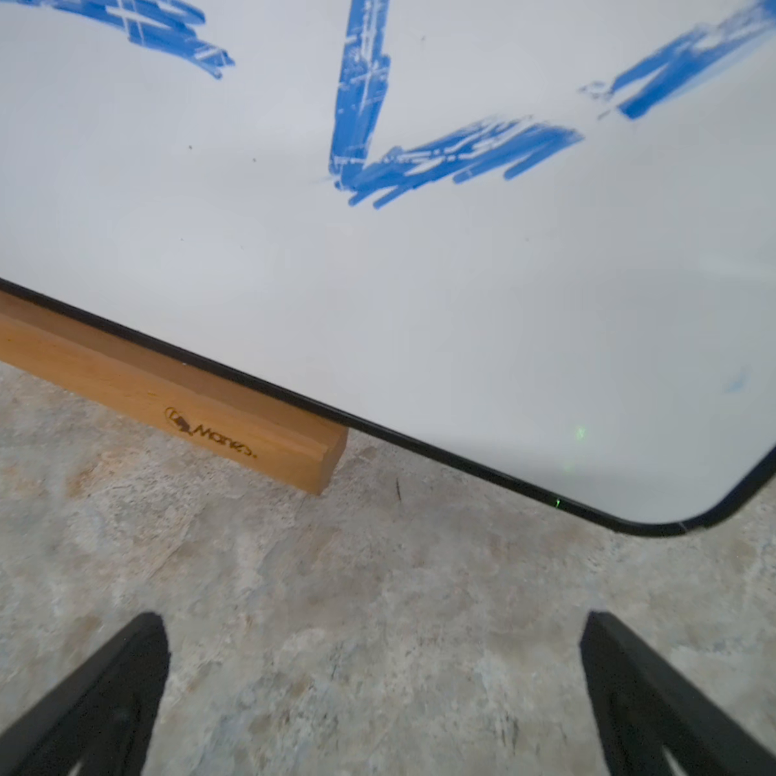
The wooden block @ <235, 421> - right of the hand or not?
[A] Yes
[B] No
Answer: [B] No
Up-down offset from the TCP line to the white board @ <601, 313>, per the wrist camera?
[A] 54 millimeters down
[B] 54 millimeters up
Answer: [B] 54 millimeters up
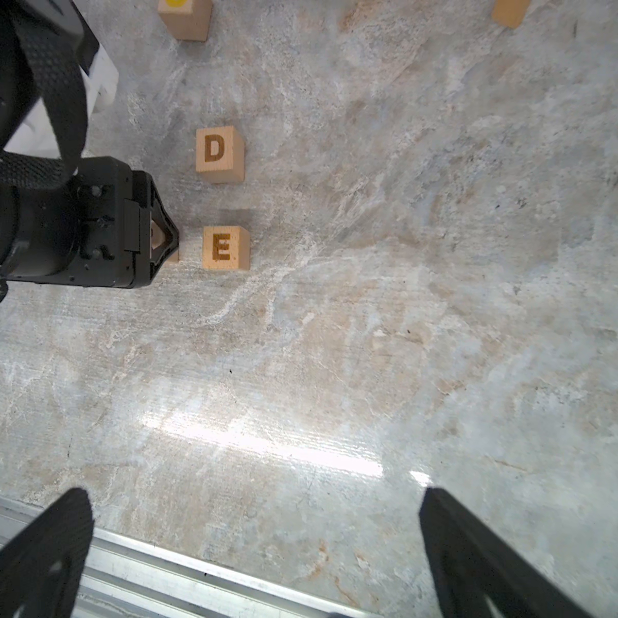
The wooden block @ <223, 239> - right of the hand or not?
[A] Yes
[B] No
Answer: [B] No
Up-down offset from the TCP line to the wooden block @ <223, 239>, per the wrist camera (mm)?
Answer: 16 millimeters up
